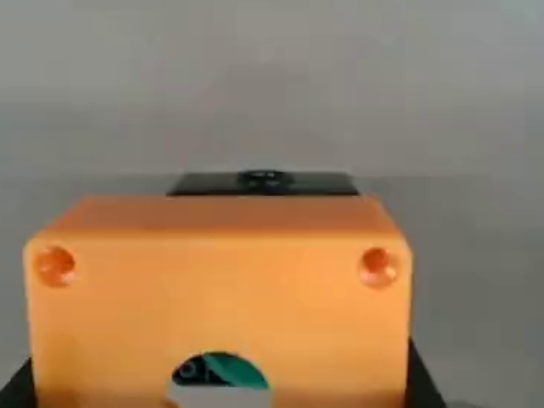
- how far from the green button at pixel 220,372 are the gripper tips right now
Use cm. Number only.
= 0.7
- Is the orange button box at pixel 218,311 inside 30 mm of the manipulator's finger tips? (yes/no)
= No
